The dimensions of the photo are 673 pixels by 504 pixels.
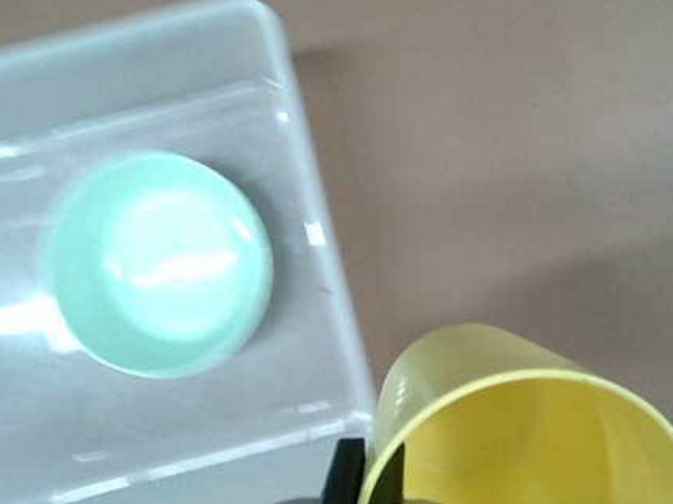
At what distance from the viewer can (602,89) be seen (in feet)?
1.192

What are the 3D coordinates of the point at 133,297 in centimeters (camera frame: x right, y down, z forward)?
(-12.2, 2.8, 38.6)

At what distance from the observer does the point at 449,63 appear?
36.9 centimetres

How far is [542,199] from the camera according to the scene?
36.8 centimetres

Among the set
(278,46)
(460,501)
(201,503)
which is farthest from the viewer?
(201,503)

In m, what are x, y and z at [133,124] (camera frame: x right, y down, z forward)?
(-0.120, -0.076, 0.382)

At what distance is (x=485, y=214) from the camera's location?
0.370 metres

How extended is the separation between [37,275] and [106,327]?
2.19 inches

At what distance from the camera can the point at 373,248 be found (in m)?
0.375

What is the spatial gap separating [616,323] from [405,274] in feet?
0.450

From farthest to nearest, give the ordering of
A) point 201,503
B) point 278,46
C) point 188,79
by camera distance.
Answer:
point 201,503, point 188,79, point 278,46

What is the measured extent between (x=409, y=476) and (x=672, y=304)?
0.249 metres

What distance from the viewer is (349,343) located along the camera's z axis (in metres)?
0.378

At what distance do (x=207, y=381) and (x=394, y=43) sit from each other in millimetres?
235

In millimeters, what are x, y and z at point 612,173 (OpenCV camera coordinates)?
(171, -49, 364)

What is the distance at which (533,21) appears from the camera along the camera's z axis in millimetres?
365

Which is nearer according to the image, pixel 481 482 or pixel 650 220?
pixel 481 482

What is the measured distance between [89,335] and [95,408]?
0.053m

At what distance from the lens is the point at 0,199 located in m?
0.389

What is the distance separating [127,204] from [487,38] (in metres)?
0.240

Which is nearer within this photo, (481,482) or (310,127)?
(481,482)

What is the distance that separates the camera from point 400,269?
374mm

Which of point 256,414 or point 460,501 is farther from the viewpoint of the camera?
point 256,414
